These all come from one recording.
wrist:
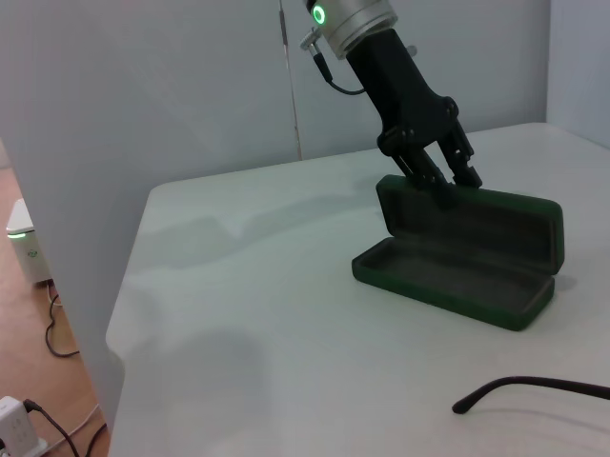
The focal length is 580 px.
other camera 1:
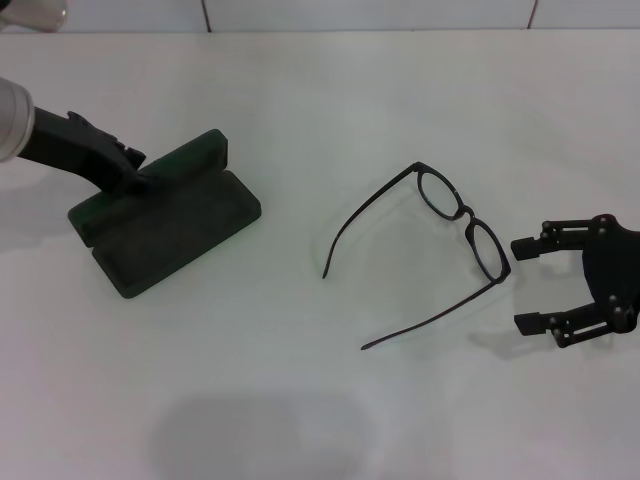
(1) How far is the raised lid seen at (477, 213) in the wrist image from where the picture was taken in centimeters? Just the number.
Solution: 48.6
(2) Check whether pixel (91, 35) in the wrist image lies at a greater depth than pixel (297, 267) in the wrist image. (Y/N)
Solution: Y
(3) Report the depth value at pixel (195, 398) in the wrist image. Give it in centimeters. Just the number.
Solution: 40.4
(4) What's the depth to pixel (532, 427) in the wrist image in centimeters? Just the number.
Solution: 35.2
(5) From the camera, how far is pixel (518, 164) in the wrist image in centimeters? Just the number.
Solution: 72.8
